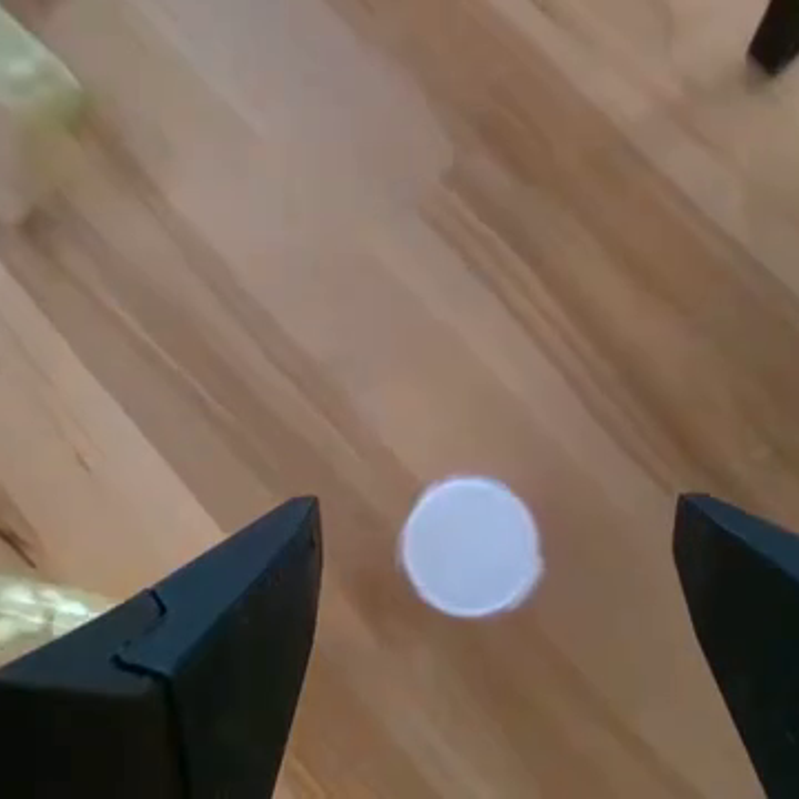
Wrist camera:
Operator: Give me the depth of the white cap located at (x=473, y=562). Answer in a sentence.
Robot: The camera is separated from the white cap located at (x=473, y=562) by 20 cm.
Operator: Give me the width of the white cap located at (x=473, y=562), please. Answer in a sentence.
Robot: The physical width of the white cap located at (x=473, y=562) comes out to 4 cm.
